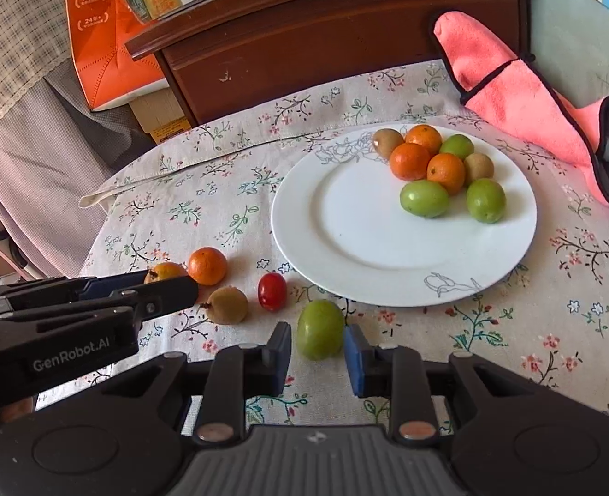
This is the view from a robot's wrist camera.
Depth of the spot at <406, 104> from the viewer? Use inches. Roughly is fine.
13 in

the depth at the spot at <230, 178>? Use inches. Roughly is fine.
14 in

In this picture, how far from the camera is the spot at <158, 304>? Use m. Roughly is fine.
0.16 m

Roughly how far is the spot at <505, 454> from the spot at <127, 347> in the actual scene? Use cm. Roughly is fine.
13 cm

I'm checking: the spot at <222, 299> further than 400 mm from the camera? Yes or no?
no

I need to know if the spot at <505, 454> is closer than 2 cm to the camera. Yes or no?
no

